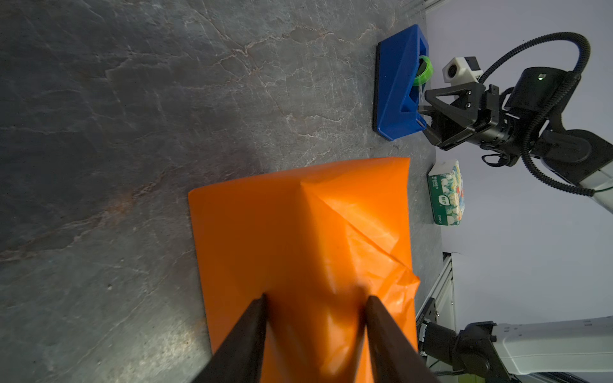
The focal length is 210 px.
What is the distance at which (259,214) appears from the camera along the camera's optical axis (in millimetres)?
93

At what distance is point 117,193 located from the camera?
0.441ft

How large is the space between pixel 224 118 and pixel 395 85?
0.912 ft

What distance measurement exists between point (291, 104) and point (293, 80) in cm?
2.5

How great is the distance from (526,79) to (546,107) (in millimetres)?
51

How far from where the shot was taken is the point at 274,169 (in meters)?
0.218

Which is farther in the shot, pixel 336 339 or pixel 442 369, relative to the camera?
pixel 442 369

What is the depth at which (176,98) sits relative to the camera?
0.158 meters

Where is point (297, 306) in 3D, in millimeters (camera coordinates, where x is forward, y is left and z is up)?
(78, 5, -40)

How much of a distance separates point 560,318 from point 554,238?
0.682 feet

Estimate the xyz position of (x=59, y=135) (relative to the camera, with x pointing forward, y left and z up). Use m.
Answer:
(0.118, 0.137, 0.027)

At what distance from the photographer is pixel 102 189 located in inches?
5.10

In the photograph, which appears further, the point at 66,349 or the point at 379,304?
the point at 66,349

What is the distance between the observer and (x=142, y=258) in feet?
0.466

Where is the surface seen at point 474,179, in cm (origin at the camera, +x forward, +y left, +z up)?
(61.7, -46.8, 2.5)

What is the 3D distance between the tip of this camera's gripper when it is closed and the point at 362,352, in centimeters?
2.5

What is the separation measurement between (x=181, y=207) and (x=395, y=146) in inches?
15.01

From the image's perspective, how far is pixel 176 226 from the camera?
0.512 ft

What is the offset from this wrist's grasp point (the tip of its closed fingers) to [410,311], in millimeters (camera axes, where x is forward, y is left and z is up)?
(10, -49, -5)

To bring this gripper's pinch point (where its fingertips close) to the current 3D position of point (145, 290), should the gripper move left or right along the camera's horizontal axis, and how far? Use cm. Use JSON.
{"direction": "left", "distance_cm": 10.9}

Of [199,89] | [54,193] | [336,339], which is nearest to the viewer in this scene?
[336,339]

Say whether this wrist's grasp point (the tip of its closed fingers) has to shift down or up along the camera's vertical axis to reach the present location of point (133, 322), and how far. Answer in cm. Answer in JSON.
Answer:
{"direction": "down", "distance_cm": 2.9}

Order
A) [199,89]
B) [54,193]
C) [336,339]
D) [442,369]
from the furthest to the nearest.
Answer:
1. [442,369]
2. [199,89]
3. [54,193]
4. [336,339]

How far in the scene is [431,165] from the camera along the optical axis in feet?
1.912

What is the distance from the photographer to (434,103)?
332 millimetres

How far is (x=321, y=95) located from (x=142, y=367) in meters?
0.283
